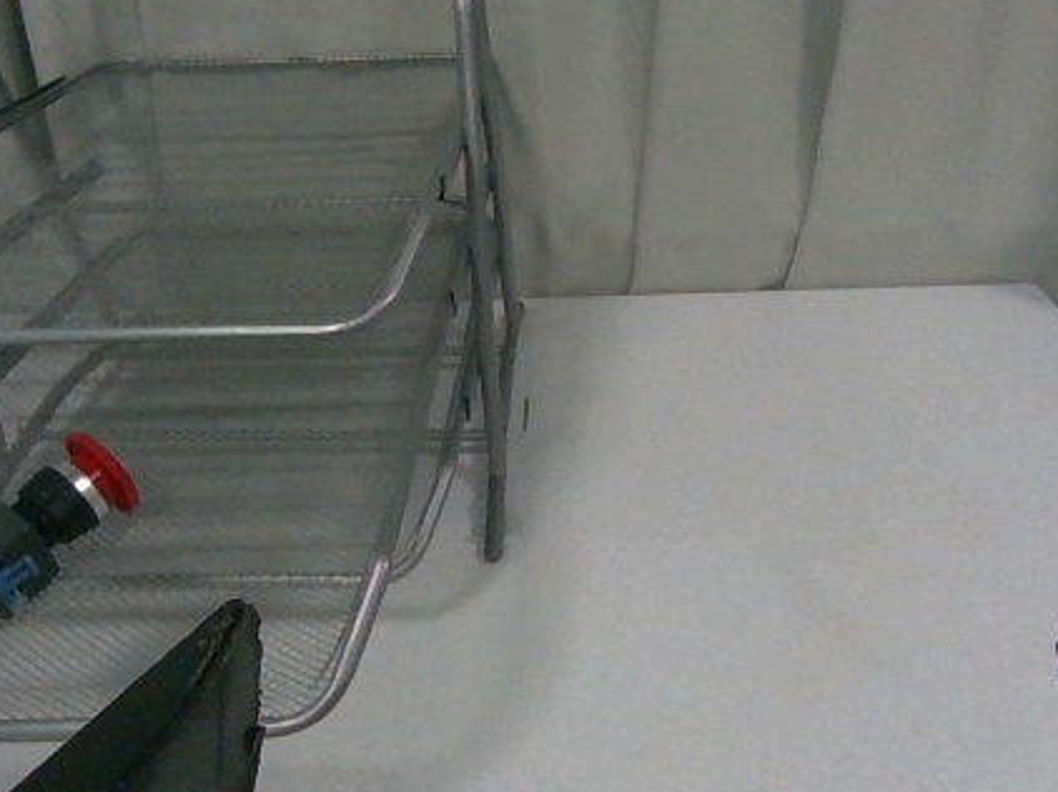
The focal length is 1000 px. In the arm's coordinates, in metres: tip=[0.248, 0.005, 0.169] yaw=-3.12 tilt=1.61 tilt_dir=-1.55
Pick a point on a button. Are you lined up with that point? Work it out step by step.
Button: pixel (16, 522)
Going straight down, the gripper lands: below the picture
Offset right in the picture ≈ -0.197 m
Offset up in the picture ≈ 0.203 m
Picture right, in the arm's axes = (cos(yaw), sin(yaw)) = (cos(-3.12), sin(-3.12)) = (-1.000, -0.022)
Picture up, in the arm's axes = (-sin(yaw), cos(yaw)) = (0.022, -1.000)
Move = offset right × picture right + offset up × picture up = -0.197 × (-1.000, -0.022) + 0.203 × (0.022, -1.000) = (0.201, -0.199) m
Target = tip + move = (0.248, 0.005) + (0.201, -0.199) = (0.449, -0.194) m
Length of the move = √(0.201² + (-0.199)²) = 0.283 m
Lined up (within 0.02 m)? 0.283 ≥ 0.02, so no
